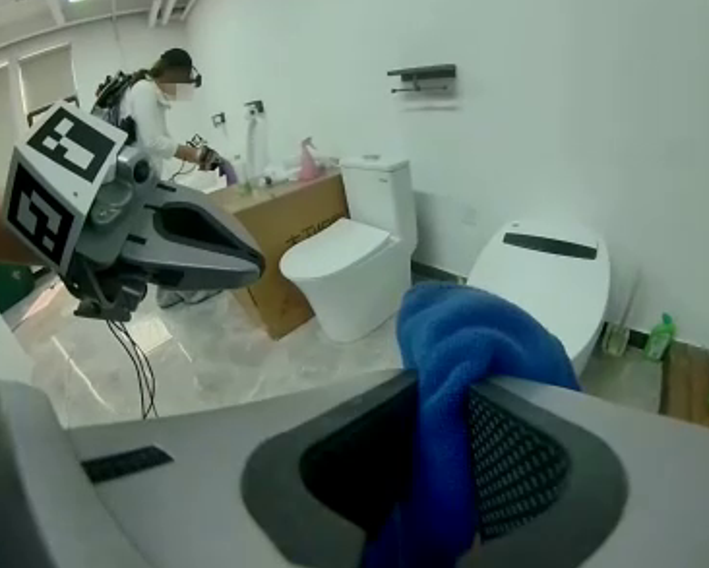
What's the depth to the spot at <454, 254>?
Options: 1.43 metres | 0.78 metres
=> 1.43 metres
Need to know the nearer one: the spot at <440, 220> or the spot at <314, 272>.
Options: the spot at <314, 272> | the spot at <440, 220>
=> the spot at <314, 272>
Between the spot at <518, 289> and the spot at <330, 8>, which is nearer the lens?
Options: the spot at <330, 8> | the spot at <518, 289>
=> the spot at <518, 289>
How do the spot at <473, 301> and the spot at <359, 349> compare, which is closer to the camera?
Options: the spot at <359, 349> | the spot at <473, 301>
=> the spot at <473, 301>
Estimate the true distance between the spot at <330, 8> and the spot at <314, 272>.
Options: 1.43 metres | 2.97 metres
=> 1.43 metres
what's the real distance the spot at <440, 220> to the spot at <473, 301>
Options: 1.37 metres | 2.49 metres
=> 1.37 metres
